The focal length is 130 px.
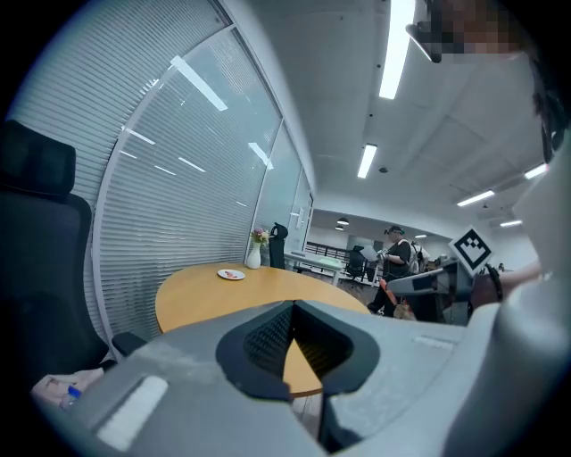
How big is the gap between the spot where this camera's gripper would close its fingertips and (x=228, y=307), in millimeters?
432

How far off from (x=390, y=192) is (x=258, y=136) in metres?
4.754

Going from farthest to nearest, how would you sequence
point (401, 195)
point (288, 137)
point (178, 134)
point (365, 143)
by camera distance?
point (401, 195) → point (365, 143) → point (288, 137) → point (178, 134)

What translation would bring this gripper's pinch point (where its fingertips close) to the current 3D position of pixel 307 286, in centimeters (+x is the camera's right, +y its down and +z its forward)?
(11.9, 31.2, 70.4)

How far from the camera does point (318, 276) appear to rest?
3786 mm

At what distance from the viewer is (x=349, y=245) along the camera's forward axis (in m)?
4.919

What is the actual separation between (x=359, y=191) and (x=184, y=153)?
15.669ft

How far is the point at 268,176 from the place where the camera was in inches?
55.09

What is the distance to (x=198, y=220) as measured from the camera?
735 mm

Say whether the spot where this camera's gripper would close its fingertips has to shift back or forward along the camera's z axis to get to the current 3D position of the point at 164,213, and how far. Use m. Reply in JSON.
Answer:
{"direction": "forward", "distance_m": 0.419}

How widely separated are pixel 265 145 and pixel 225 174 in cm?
63.4

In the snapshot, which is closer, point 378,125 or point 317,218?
point 378,125

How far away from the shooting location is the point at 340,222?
16.009 feet

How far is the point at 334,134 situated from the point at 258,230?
10.886 ft

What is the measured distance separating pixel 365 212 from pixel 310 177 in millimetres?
2275

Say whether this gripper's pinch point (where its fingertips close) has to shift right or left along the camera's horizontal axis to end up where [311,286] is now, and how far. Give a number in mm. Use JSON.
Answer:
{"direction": "right", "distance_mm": 152}

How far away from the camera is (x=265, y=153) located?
1.258 m

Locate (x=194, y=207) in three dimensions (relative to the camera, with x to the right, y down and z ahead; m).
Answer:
(-0.545, -0.129, 0.690)

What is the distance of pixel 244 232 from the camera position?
121.3cm

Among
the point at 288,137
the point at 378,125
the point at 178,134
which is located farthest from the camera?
the point at 378,125

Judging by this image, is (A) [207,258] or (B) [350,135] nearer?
(A) [207,258]

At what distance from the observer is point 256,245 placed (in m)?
0.984

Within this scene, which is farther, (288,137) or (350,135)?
(350,135)

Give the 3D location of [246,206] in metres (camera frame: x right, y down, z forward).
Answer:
(-0.366, -0.207, 1.169)

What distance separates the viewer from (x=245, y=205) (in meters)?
1.152

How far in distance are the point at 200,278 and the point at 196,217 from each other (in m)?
0.364

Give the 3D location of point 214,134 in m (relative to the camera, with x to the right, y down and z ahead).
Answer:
(-0.459, -0.602, 0.683)
